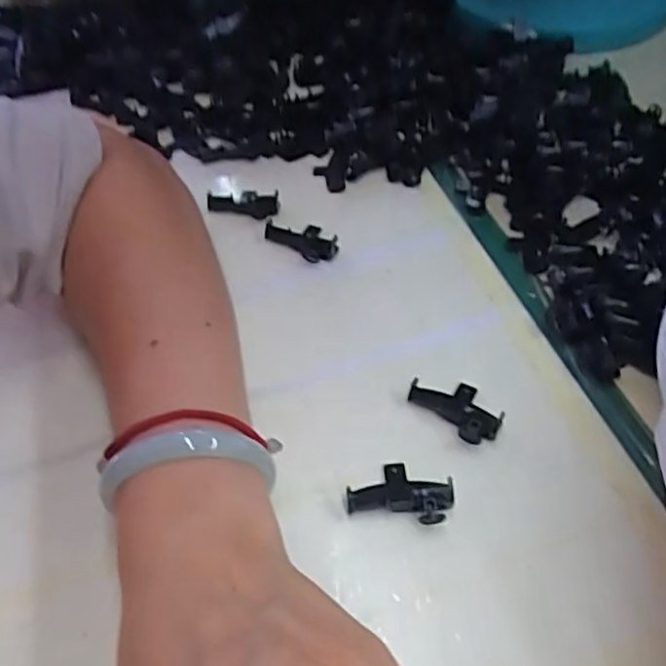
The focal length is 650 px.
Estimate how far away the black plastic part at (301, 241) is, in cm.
35.9
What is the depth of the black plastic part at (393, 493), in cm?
26.1
